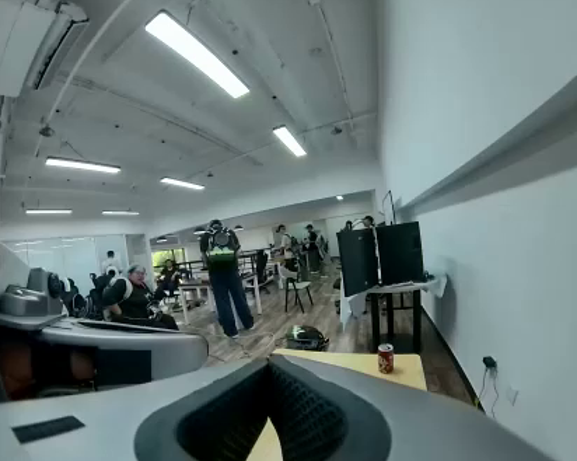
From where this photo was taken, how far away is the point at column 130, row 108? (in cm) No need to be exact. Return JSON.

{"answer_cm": 259}

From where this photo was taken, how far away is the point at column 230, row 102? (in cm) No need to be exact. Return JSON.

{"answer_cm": 301}

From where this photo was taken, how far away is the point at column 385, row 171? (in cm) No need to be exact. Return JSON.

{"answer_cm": 378}

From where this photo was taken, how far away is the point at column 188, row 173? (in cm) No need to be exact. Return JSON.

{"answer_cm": 542}

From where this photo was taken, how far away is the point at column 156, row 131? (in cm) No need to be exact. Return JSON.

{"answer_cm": 336}

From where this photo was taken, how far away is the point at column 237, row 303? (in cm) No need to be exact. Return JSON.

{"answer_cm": 277}

